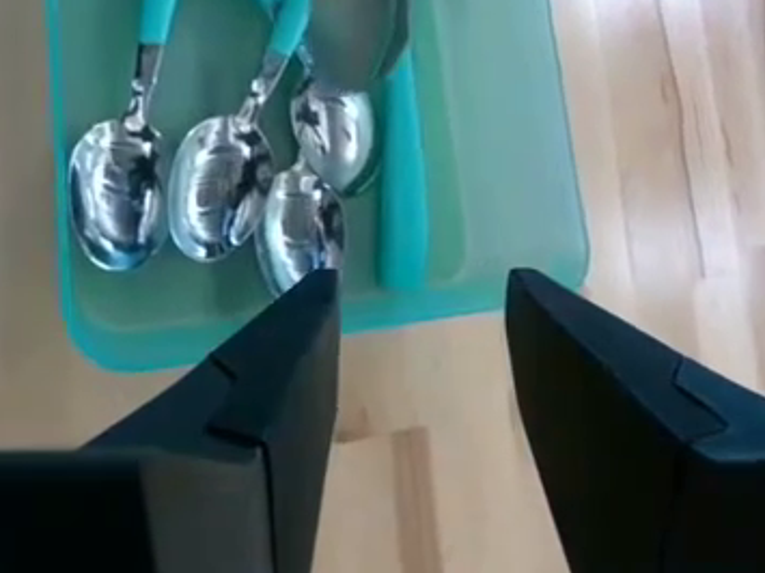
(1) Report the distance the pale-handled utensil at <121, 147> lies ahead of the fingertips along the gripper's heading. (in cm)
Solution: 13.1 centimetres
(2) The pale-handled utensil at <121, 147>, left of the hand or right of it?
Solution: Left
